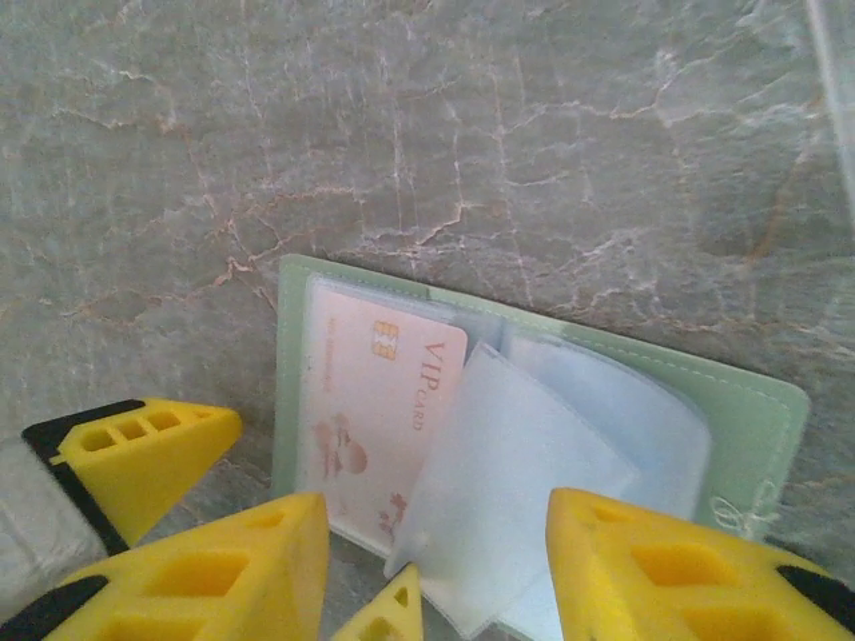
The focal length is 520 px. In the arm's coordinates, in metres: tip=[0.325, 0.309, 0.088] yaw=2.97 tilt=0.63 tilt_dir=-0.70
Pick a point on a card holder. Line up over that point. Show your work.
Card holder: pixel (748, 414)
Going straight down, the gripper lands at: (551, 416)
Gap right in the image: about 0.047 m
Gap up in the image: about 0.006 m
Image right, in the arm's axes = (cos(yaw), sin(yaw)) = (cos(2.97), sin(2.97)) = (-0.985, 0.171)
Image up, in the arm's axes = (-sin(yaw), cos(yaw)) = (-0.171, -0.985)
Move = gap right * image right + gap up * image up = 0.047 * (-0.985, 0.171) + 0.006 * (-0.171, -0.985) = (-0.047, 0.002) m
New position = tip + move = (0.325, 0.309) + (-0.047, 0.002) = (0.278, 0.311) m
Distance to move = sqrt((-0.047)^2 + 0.002^2) = 0.047 m
Already lined up (within 0.02 m)? 0.047 >= 0.02, so no
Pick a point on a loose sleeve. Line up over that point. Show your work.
Loose sleeve: pixel (521, 494)
Going straight down, the gripper lands at: (551, 416)
Gap right in the image: about -0.008 m
Gap up in the image: about -0.025 m
Image right, in the arm's axes = (cos(yaw), sin(yaw)) = (cos(2.97), sin(2.97)) = (-0.985, 0.171)
Image up, in the arm's axes = (-sin(yaw), cos(yaw)) = (-0.171, -0.985)
Move = gap right * image right + gap up * image up = -0.008 * (-0.985, 0.171) + (-0.025) * (-0.171, -0.985) = (0.012, 0.023) m
New position = tip + move = (0.325, 0.309) + (0.012, 0.023) = (0.337, 0.332) m
Distance to move = sqrt(0.012^2 + 0.023^2) = 0.026 m
Already lined up (within 0.02 m)? 0.026 >= 0.02, so no
